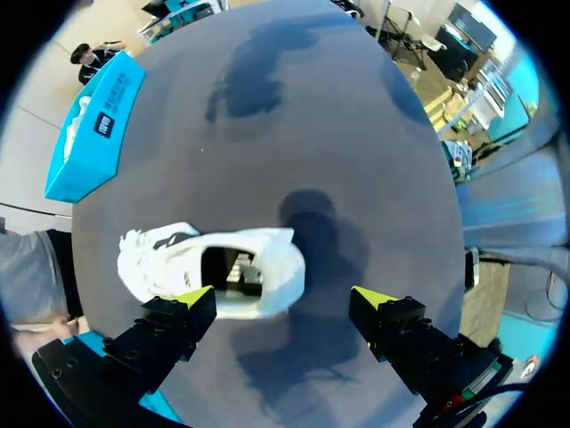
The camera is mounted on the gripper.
Input: Assess if the spot at column 268, row 93 is at a larger distance from the camera than the spot at column 363, row 308.
Output: Yes.
Input: Find the distance between the spot at column 327, row 133 and the spot at column 212, row 200. Round it.
Output: Estimated: 7 inches.
Input: Based on this photo, what's the distance between the spot at column 225, row 159 and the spot at column 306, row 255? Round it.
Output: Around 7 inches.
Input: In this picture, how far from the camera is the spot at column 422, row 168? Round it.
Output: Looks like 9 inches.
Input: What depth would a depth sensor at the camera report for the spot at column 327, row 133? Round it.
Output: I'd say 10 inches.
Input: The spot at column 212, row 200 is how far from the camera? Round it.
Output: Roughly 10 inches.
Input: what depth is the spot at column 306, row 255 at
Round it.
Output: 9 inches from the camera.
